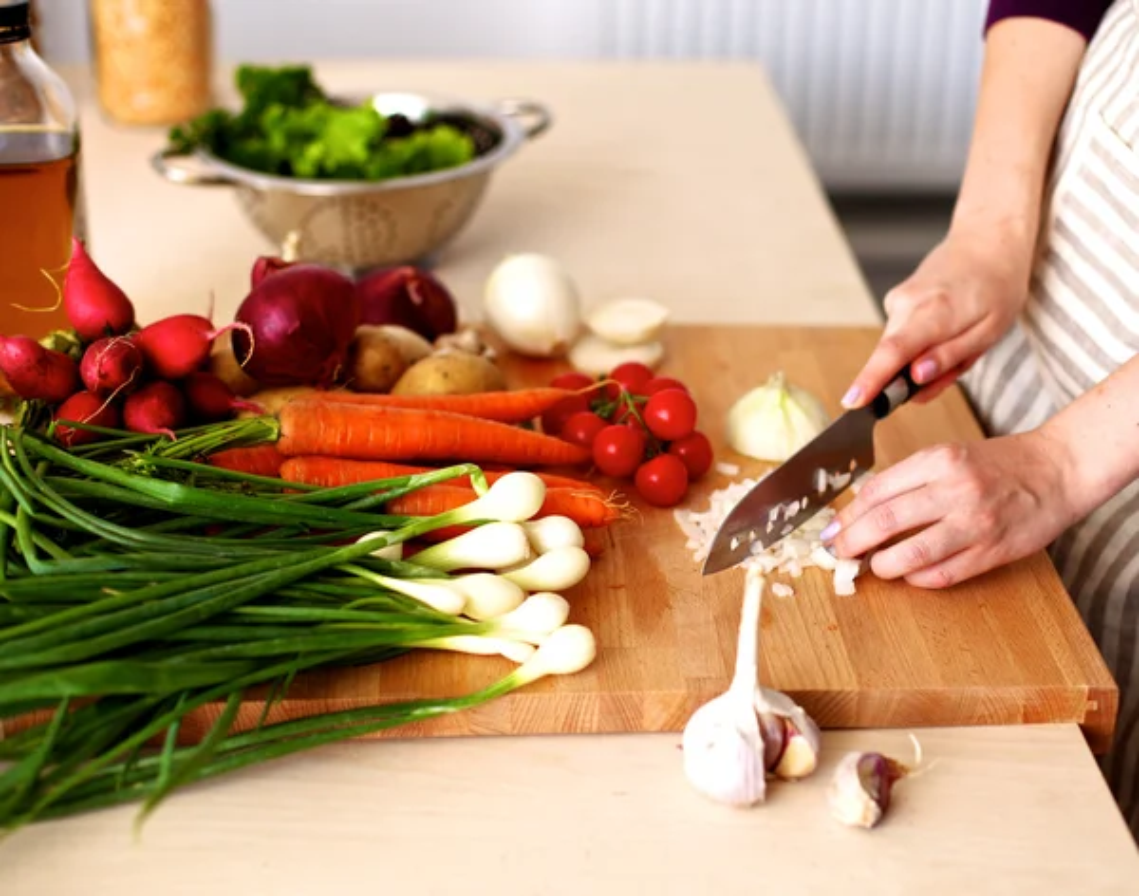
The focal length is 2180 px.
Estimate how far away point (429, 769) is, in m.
1.126
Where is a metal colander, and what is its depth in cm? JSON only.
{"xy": [380, 204], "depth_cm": 154.6}
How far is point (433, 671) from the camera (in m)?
1.157
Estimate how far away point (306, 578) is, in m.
1.152
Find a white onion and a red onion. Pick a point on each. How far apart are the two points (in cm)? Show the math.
White onion: at (532, 304), depth ≈ 145.9 cm
Red onion: at (297, 327), depth ≈ 129.8 cm
Gap in the image plane ≈ 14.0 cm
Depth gap = 145.9 - 129.8 = 16.1 cm
Distance = sqrt(gap in the image plane^2 + depth gap^2) = sqrt(14.0^2 + 16.1^2) = 21.3 cm
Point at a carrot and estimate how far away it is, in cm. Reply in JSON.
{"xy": [386, 469], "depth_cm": 126.5}
